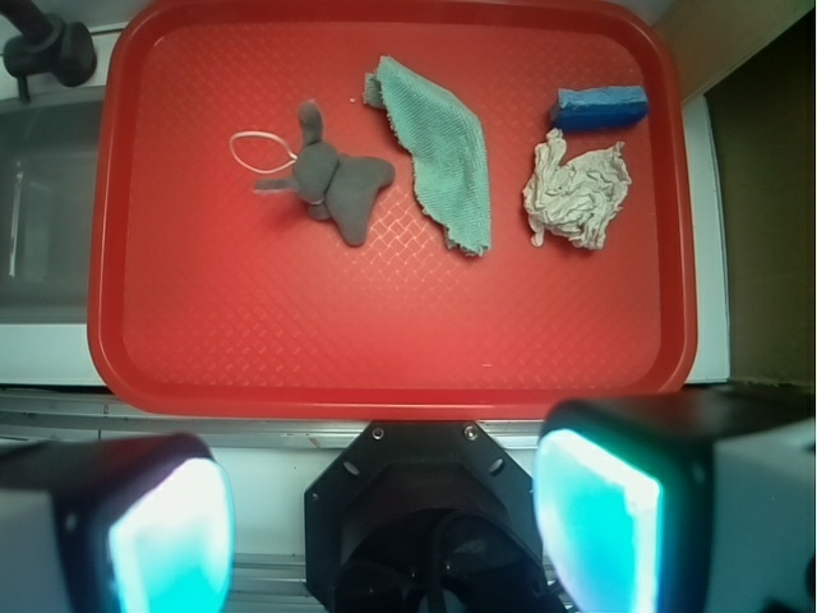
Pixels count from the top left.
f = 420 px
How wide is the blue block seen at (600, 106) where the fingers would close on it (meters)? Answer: Just about 0.027 meters.
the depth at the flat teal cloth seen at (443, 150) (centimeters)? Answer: Roughly 28.1 centimeters from the viewpoint.
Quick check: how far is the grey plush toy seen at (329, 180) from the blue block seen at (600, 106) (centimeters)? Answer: Just about 19.1 centimeters.
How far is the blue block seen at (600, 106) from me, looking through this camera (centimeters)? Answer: It's about 27.7 centimeters away.
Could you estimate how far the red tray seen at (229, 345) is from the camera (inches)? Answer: 11.6 inches.
